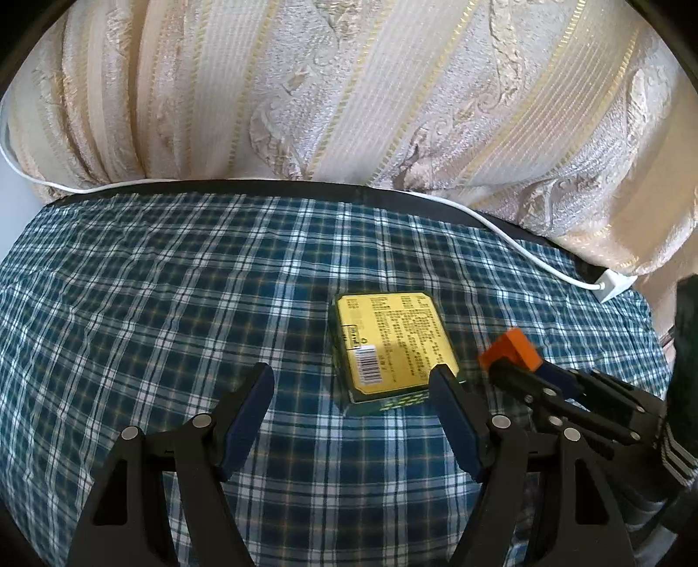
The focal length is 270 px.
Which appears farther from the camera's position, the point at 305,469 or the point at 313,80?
the point at 313,80

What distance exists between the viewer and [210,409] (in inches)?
5.09

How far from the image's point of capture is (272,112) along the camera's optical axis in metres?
0.221

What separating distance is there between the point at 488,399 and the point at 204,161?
37.3cm

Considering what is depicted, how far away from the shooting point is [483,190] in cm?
28.5

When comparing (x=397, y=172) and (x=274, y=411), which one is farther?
(x=397, y=172)

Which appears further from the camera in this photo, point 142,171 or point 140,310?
point 142,171

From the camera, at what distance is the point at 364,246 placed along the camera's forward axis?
9.29 inches

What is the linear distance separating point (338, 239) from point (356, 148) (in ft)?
0.363

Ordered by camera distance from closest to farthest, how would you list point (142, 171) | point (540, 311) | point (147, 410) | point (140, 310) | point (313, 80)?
point (147, 410), point (140, 310), point (313, 80), point (540, 311), point (142, 171)

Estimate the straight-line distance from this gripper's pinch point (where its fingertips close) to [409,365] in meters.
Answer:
0.031

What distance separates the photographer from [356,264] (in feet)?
0.719

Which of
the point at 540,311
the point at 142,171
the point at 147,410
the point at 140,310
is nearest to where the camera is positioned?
the point at 147,410

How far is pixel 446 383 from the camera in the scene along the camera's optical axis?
98mm

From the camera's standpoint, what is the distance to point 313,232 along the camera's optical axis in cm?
23.9

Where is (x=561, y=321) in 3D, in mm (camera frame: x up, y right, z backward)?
(-28, 225, -220)

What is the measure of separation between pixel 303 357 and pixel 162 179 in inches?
12.55

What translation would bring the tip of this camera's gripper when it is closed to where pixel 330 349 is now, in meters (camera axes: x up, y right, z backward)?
(0.001, -0.012, -0.038)

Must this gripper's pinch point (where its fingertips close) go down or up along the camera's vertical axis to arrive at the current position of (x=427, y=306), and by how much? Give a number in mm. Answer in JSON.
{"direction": "up", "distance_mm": 28}

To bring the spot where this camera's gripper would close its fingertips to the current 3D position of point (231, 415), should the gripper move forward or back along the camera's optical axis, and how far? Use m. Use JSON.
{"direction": "back", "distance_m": 0.053}

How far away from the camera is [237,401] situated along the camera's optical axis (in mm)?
85

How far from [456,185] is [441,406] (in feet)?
0.848

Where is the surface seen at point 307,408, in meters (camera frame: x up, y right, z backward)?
(-0.064, -0.024, -0.142)

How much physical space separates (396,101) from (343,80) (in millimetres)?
56

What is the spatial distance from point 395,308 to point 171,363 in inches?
5.74

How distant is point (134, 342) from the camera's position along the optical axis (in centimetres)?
14.2

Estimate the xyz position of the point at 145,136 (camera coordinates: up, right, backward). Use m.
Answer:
(0.203, -0.260, -0.221)
